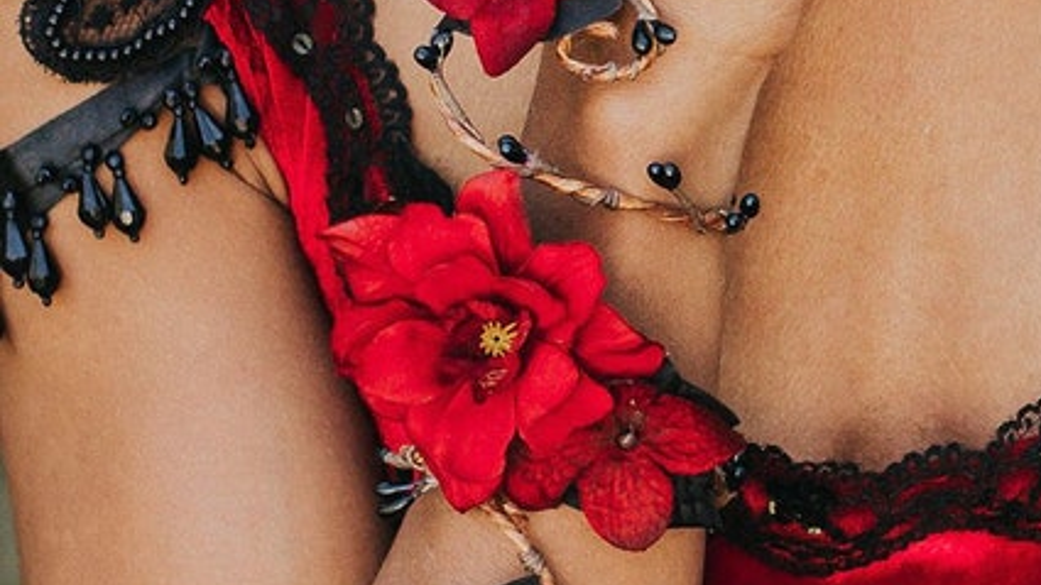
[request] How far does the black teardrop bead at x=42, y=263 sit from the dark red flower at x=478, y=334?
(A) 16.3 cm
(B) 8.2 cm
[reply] A
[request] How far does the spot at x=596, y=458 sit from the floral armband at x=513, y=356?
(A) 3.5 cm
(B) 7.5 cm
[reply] A
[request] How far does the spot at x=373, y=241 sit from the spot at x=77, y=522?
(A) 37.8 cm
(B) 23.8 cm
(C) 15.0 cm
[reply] C
